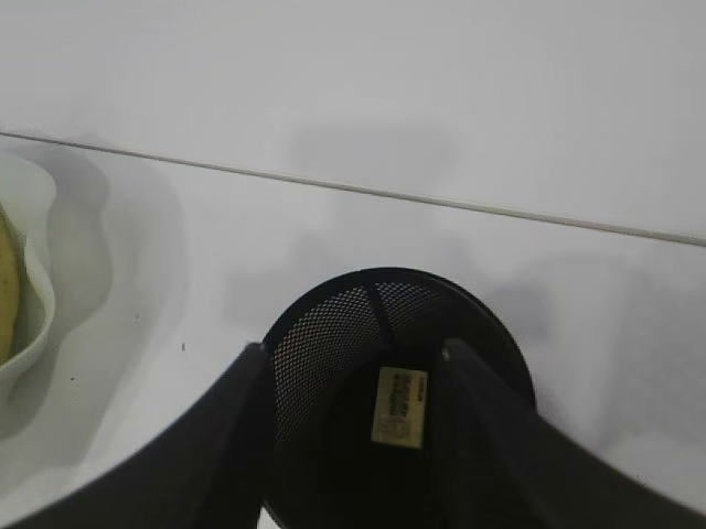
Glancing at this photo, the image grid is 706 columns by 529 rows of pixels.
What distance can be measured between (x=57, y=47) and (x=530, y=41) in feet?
1.127

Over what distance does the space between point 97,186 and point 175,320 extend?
0.115 meters

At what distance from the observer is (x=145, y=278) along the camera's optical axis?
31.0 cm

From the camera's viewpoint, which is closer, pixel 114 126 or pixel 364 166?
pixel 364 166

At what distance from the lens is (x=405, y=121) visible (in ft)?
1.050

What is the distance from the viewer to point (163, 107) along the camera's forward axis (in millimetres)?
365

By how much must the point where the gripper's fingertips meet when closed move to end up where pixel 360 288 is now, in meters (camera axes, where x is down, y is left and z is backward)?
(-0.011, -0.003, -0.054)

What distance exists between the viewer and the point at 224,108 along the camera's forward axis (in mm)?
354

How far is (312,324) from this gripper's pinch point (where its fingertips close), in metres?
0.061

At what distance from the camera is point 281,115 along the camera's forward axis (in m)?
0.342

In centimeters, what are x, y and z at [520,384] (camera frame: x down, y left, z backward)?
(3.9, -4.6, -15.1)

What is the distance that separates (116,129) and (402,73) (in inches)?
7.63

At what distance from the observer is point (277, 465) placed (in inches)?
6.37

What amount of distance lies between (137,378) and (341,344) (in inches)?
5.35

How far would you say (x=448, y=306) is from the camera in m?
0.176

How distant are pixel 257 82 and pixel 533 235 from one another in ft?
0.669

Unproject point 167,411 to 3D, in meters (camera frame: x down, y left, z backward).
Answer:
(0.084, 0.094, -0.273)

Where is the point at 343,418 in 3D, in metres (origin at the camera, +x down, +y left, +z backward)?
(0.077, 0.005, -0.240)

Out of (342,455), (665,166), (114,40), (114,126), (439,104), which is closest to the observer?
(342,455)

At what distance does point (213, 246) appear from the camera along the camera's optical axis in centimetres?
31.0

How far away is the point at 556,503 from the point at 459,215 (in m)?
0.230

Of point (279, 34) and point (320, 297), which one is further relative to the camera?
point (279, 34)

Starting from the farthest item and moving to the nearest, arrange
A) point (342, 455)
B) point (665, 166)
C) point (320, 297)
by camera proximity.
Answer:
point (665, 166) → point (342, 455) → point (320, 297)

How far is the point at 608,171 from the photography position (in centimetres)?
28.0

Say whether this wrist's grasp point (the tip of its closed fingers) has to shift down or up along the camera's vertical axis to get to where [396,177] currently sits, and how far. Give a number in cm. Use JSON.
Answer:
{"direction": "up", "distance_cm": 6.3}

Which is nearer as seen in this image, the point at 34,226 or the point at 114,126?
the point at 34,226

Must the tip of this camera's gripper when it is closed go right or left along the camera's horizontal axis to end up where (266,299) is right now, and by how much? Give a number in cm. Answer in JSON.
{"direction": "left", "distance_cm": 4.6}
